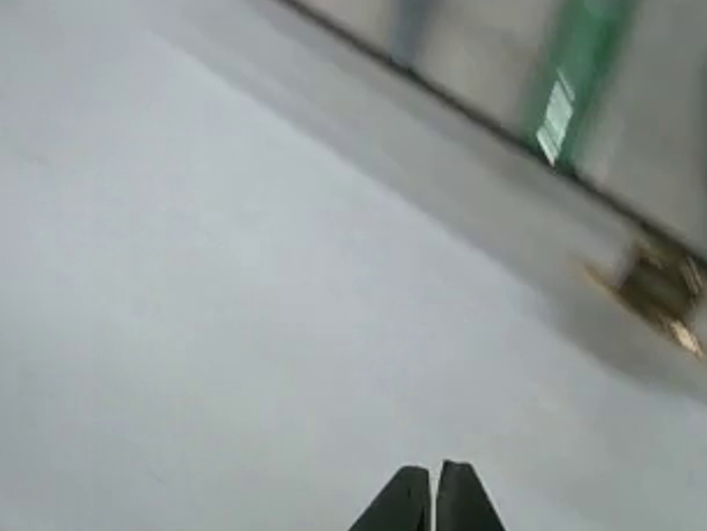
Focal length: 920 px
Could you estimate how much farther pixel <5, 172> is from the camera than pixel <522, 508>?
approx. 8.7 cm
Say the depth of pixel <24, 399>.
approx. 29.8 cm
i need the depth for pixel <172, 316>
approx. 28.0 cm
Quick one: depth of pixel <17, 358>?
approx. 30.2 cm
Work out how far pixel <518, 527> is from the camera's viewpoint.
approx. 22.8 cm
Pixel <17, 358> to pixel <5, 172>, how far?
approx. 6.1 cm
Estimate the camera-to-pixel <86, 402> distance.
approx. 28.9 cm
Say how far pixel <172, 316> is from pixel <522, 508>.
approx. 11.9 cm
